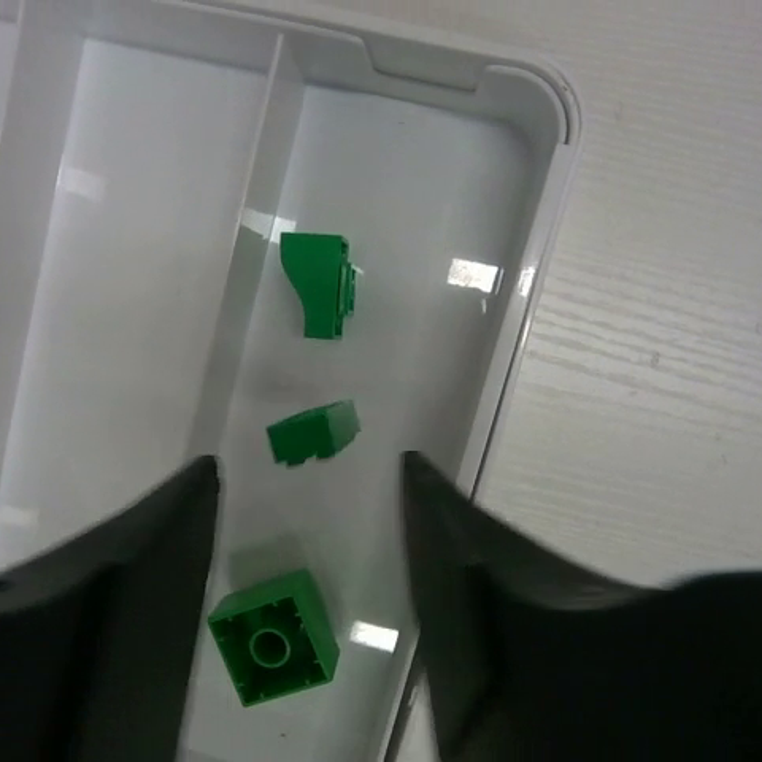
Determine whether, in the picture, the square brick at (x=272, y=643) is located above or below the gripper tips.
In the picture, the square brick at (x=272, y=643) is below the gripper tips.
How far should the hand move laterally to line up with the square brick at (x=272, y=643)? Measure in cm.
1.4cm left to line up with the square brick at (x=272, y=643).
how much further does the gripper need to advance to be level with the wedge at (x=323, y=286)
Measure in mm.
The wedge at (x=323, y=286) is 65mm ahead.
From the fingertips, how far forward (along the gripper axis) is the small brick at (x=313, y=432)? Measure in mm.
About 13mm, forward only.
